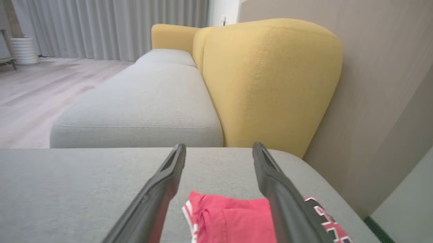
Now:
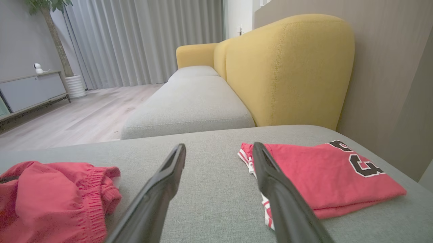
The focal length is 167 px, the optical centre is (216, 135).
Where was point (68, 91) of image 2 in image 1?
[14, 56]
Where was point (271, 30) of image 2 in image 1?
[254, 31]
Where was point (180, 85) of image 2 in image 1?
[145, 73]
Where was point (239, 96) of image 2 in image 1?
[211, 96]
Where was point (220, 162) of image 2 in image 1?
hidden
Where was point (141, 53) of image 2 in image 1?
[111, 23]
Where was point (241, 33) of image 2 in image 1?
[224, 23]
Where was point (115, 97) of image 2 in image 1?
[73, 70]
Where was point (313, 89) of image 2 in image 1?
[290, 110]
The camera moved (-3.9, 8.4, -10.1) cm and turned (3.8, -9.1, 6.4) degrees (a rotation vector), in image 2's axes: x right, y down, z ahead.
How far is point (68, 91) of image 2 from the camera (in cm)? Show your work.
In image 1: (14, 56)
Lens distortion: too large to triangulate
Estimated depth ≈ 265.4 cm
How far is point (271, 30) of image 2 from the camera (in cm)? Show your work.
In image 1: (254, 31)
Lens distortion: small
With the camera's turn undone = (254, 31) rotated by (-3.8, 9.1, -6.4) degrees = (269, 37)
Shift in y = 37 − 30 = 7 px, too small to triangulate
Estimated depth ≈ 57.7 cm
